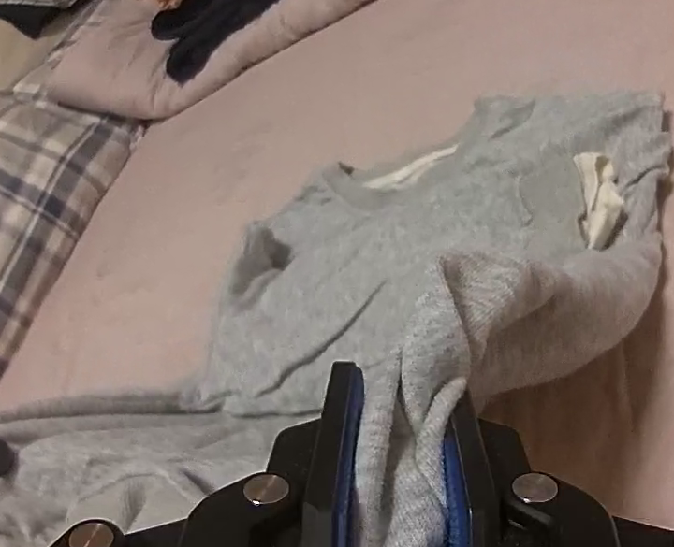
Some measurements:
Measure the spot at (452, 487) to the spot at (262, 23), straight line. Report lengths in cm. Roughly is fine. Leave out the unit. 86
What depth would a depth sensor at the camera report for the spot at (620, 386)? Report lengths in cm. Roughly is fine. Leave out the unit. 23
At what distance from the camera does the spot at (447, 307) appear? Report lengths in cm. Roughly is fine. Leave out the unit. 12
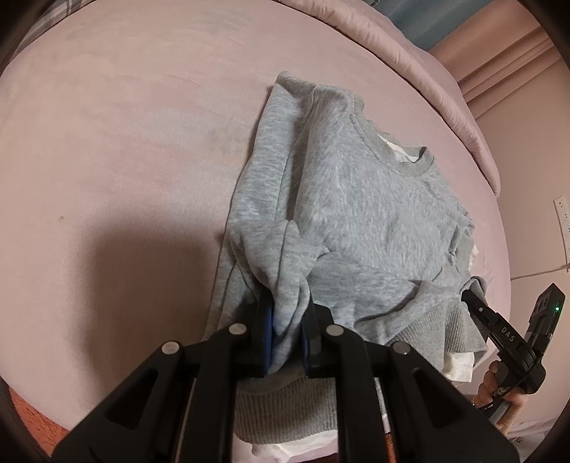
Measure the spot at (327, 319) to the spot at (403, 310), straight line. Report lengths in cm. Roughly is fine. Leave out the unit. 9
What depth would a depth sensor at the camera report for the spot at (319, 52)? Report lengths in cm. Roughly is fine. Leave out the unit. 25
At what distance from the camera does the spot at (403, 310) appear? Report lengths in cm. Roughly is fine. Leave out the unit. 14
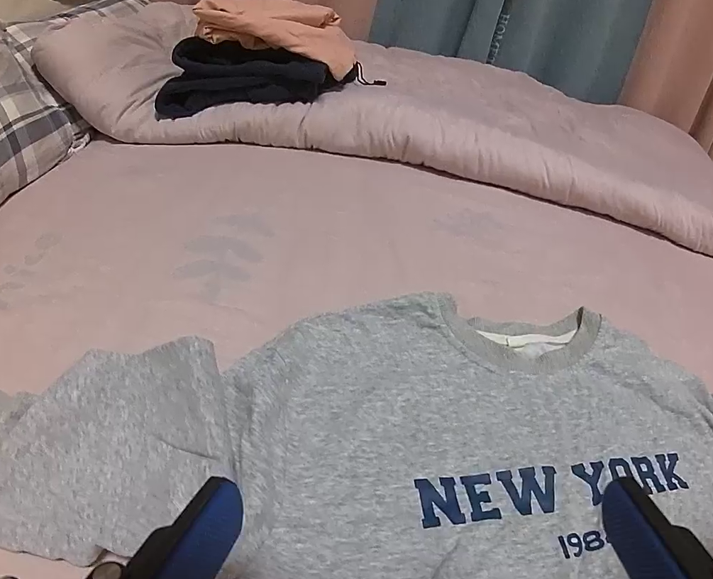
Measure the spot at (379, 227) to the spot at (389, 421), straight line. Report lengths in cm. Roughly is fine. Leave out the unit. 24
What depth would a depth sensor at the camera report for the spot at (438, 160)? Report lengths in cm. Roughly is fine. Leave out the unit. 58
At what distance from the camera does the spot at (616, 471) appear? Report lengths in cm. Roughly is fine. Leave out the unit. 24
